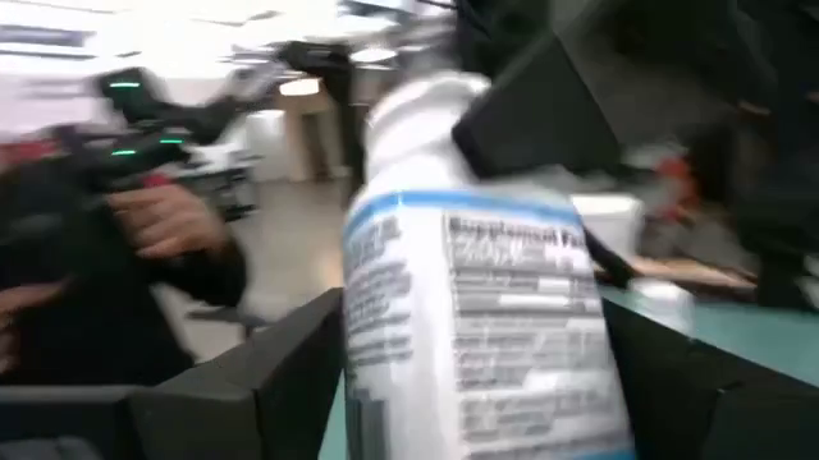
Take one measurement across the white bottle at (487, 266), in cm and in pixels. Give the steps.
Physical size ≈ 5.1 cm
Endpoints: (344, 271), (590, 263)
Size in pixels = √((590 - 344)² + (271 - 263)²) = 246 px
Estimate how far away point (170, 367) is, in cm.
55.4
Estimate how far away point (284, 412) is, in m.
0.07
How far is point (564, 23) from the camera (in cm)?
8.8
